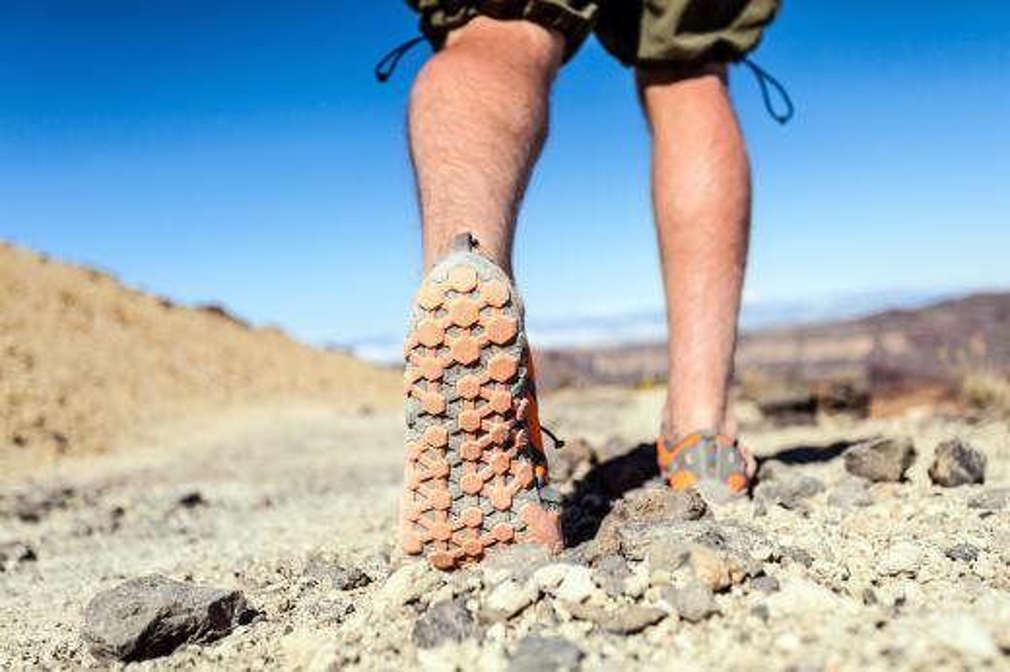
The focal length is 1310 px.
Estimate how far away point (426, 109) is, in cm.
123.2
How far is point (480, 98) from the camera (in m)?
1.218
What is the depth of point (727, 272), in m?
1.451
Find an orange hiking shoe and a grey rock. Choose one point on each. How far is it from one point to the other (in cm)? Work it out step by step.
Orange hiking shoe: pixel (471, 420), depth ≈ 107.5 cm
Grey rock: pixel (160, 618), depth ≈ 103.3 cm
Difference in the image plane ≈ 28.8 cm
Depth difference = 107.5 − 103.3 = 4.2 cm
Straight-line distance = √(difference in the image plane² + depth difference²) = √(28.8² + 4.2²) = 29.1 cm
